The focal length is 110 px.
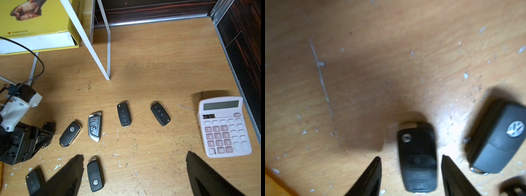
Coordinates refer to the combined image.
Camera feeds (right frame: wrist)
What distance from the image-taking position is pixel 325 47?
8.7 cm

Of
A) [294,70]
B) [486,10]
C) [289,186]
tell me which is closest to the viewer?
[486,10]

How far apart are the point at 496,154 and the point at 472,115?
0.111 feet

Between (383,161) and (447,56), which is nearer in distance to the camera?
(447,56)

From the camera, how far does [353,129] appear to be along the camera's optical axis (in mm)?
102

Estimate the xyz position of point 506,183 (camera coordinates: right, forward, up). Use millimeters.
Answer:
(122, 104, -89)

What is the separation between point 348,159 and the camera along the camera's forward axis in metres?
0.11

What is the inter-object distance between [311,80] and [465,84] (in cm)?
12.2

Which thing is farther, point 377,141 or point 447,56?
point 377,141

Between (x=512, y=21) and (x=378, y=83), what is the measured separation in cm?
10.8

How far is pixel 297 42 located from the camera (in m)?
0.09

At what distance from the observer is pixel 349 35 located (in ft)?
0.27

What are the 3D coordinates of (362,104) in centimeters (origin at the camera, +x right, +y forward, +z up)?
(-2.6, 9.5, -0.5)

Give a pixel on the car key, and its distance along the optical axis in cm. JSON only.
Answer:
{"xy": [417, 153], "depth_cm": 8.2}

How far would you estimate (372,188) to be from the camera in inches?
3.04

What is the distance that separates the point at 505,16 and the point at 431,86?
0.07 metres

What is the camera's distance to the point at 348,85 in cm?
9.3

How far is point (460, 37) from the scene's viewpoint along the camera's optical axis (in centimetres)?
7.5
